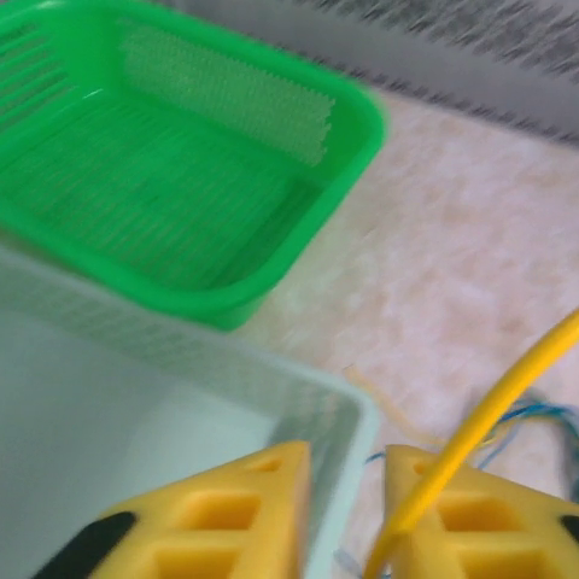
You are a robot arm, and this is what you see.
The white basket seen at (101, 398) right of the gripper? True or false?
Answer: False.
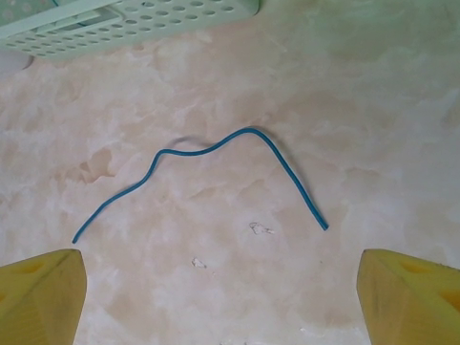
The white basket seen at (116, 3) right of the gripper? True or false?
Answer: False.
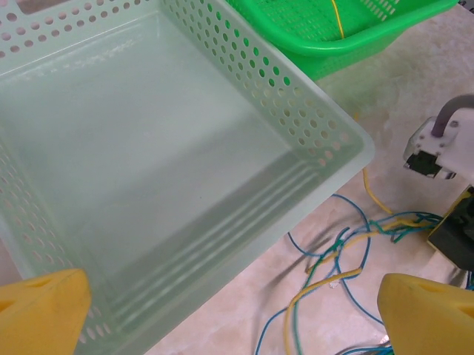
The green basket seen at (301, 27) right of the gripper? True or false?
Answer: True.
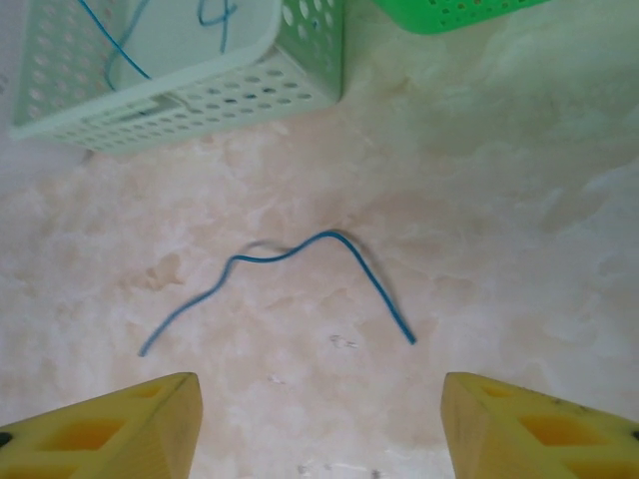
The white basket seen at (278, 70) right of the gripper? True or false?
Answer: False.
